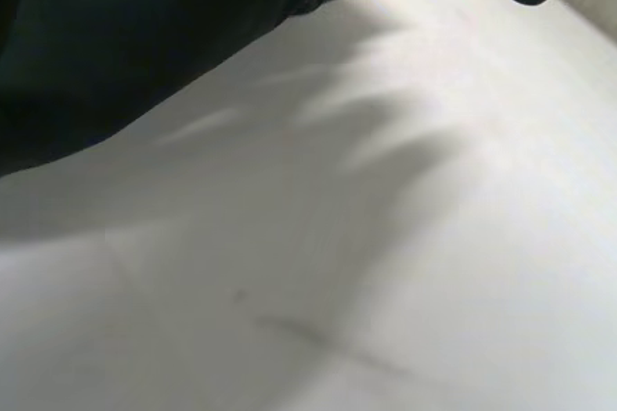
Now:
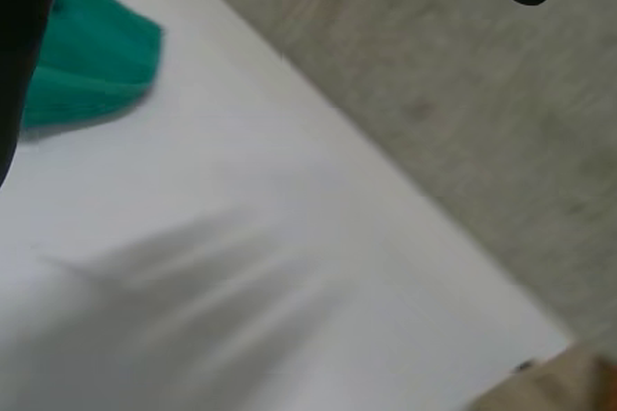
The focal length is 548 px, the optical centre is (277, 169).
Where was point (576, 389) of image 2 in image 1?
out of view
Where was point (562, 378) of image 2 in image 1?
out of view
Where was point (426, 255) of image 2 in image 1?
out of view
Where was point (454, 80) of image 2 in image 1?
out of view
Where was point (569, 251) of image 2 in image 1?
out of view
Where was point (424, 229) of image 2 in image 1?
out of view
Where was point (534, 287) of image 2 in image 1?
out of view
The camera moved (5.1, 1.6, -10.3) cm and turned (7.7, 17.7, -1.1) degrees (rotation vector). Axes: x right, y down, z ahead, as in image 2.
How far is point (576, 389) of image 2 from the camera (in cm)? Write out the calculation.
Same point in image 1: out of view, so can't triangulate
Depth ≈ 28.3 cm
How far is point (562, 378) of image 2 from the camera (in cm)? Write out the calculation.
Same point in image 1: out of view, so can't triangulate
Depth ≈ 28.7 cm
